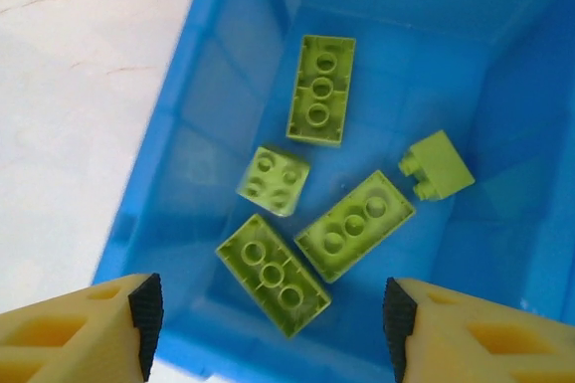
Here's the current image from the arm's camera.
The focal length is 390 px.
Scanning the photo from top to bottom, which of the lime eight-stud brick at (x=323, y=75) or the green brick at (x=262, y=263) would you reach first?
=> the lime eight-stud brick
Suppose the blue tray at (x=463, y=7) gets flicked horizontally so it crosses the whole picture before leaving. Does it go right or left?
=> left
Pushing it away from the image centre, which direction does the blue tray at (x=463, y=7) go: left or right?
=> right
